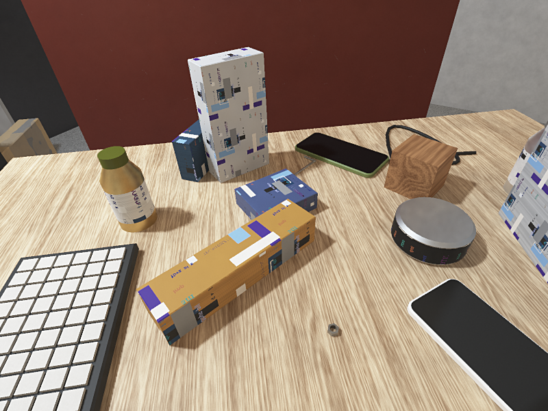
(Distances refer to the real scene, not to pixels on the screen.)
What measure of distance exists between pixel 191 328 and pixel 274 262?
4.18 inches

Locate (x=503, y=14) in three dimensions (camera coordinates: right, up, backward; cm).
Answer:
(157.7, 131.8, -218.5)

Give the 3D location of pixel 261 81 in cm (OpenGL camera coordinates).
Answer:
(-1.7, 17.0, -43.5)

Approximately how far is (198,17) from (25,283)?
654 mm

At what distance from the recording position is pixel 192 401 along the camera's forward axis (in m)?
0.256

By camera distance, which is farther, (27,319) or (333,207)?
(333,207)

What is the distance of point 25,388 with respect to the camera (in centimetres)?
25.2

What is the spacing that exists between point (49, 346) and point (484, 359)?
1.227 feet

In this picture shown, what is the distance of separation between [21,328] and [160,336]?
12.8 cm

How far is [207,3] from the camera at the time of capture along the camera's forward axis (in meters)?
0.714

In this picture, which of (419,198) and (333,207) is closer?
(419,198)

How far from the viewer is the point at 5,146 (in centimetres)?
147.9

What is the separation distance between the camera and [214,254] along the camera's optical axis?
322mm

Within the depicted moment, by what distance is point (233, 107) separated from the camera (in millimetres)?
431

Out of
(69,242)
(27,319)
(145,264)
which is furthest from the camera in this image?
(69,242)

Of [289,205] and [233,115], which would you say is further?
[233,115]

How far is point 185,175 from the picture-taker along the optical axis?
0.490 meters

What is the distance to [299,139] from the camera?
0.586 m

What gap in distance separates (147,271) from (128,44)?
2.044 feet

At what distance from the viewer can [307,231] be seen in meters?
0.364

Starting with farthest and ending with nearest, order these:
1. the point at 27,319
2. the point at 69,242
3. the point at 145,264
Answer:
the point at 69,242
the point at 145,264
the point at 27,319

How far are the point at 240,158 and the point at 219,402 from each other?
324mm

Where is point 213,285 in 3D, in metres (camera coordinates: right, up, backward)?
(-0.056, -0.074, -0.294)
